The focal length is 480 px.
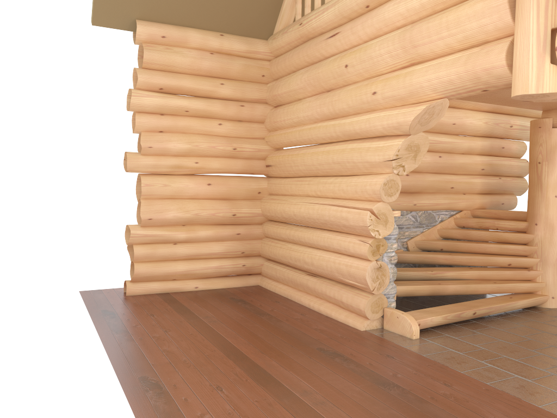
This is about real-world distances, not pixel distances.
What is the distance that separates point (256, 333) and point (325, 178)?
255cm

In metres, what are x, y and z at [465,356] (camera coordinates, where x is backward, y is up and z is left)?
(-5.20, -1.59, -2.01)

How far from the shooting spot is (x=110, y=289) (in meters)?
8.18

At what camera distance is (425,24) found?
16.7ft

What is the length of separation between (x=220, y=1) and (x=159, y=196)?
10.9ft

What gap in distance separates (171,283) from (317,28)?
15.4ft

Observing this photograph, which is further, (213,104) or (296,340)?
(213,104)

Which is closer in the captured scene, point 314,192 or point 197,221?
point 314,192

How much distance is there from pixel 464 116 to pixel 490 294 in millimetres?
3087

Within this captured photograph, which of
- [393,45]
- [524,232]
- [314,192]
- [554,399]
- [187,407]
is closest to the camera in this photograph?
[187,407]

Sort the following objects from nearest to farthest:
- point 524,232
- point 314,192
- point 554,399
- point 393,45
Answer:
1. point 554,399
2. point 393,45
3. point 314,192
4. point 524,232

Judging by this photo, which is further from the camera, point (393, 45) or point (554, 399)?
point (393, 45)

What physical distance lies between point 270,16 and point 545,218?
18.2 feet

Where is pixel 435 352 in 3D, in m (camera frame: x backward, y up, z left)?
(-5.32, -1.58, -1.74)

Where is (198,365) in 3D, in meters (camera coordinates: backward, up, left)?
(-4.82, -1.56, 0.80)

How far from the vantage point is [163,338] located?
5653mm

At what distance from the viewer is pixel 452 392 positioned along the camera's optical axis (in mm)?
4287

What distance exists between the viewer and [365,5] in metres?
6.21

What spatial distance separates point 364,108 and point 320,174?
1.46 m

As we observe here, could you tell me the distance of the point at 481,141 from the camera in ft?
28.1

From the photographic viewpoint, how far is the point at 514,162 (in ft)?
29.3

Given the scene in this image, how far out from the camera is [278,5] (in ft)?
27.0

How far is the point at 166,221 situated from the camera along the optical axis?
7911mm
